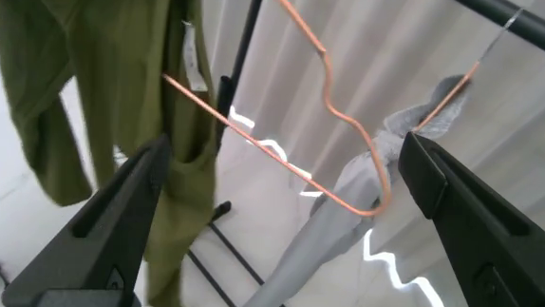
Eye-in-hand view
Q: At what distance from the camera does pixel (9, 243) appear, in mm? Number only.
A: 990
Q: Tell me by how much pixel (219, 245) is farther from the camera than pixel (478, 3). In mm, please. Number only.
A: 877
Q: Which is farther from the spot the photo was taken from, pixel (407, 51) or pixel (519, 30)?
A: pixel (407, 51)
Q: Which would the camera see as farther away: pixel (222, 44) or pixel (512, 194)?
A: pixel (222, 44)
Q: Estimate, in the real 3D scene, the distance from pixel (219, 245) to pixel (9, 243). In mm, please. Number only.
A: 725
